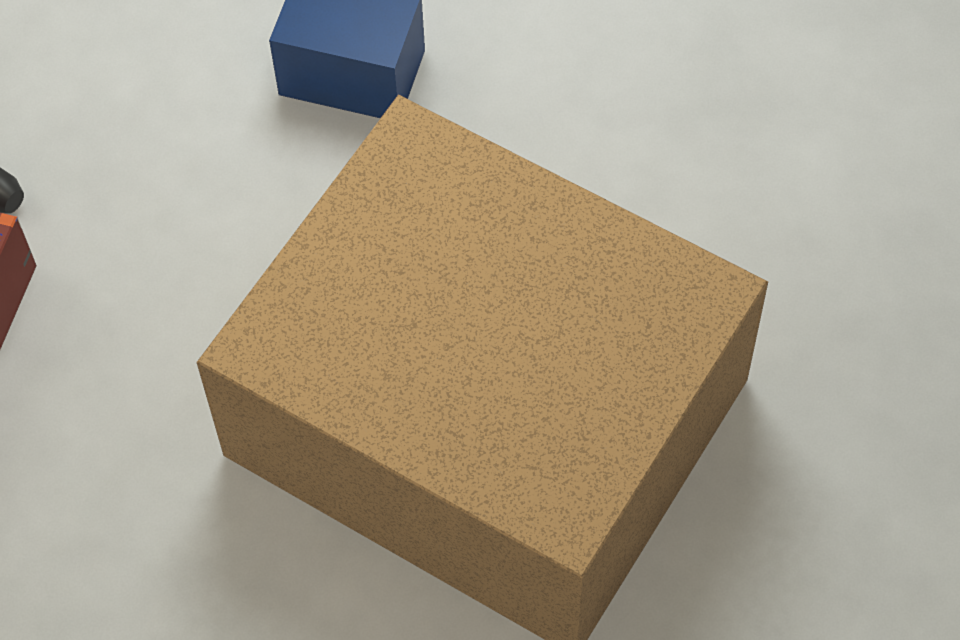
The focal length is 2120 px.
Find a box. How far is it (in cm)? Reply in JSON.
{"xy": [484, 369], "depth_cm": 82.2}
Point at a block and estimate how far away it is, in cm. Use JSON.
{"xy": [348, 52], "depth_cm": 94.9}
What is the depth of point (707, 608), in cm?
86.8
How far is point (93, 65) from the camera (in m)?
1.00
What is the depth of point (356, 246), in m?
0.85
